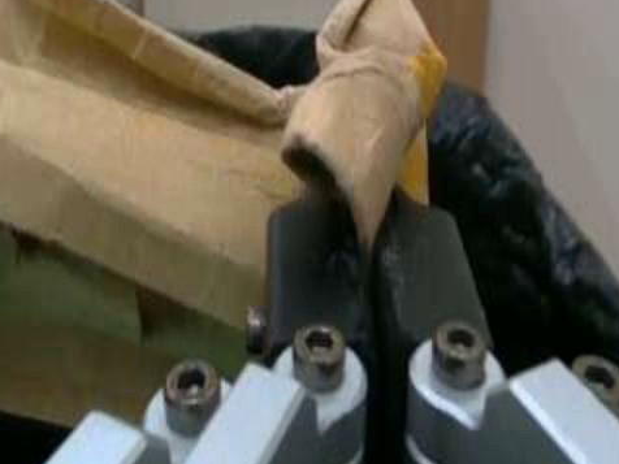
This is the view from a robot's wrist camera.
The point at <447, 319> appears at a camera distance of 9.8 cm.
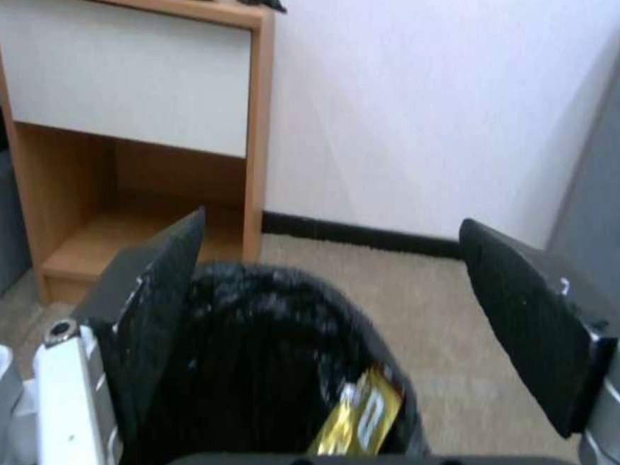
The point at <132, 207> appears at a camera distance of 80.2 cm.
